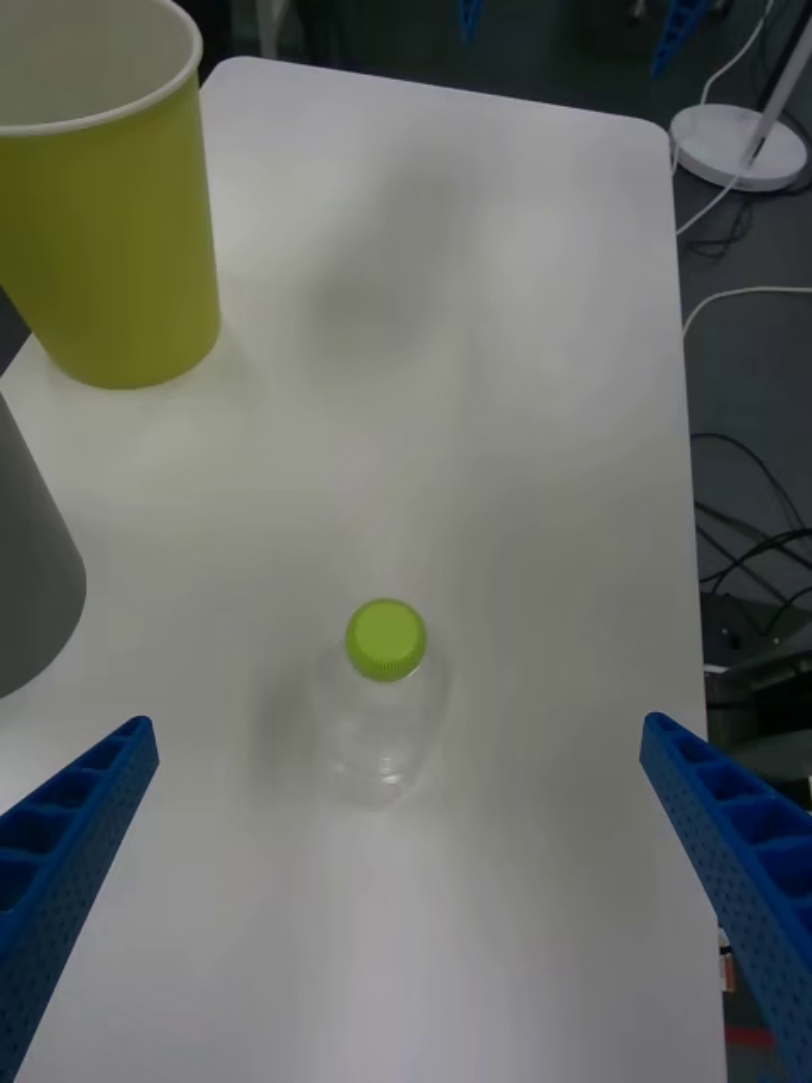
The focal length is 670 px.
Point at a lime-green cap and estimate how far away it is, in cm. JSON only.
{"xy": [386, 638], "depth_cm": 25.1}
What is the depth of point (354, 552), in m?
0.506
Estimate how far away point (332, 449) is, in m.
0.555
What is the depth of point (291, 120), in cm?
81.3
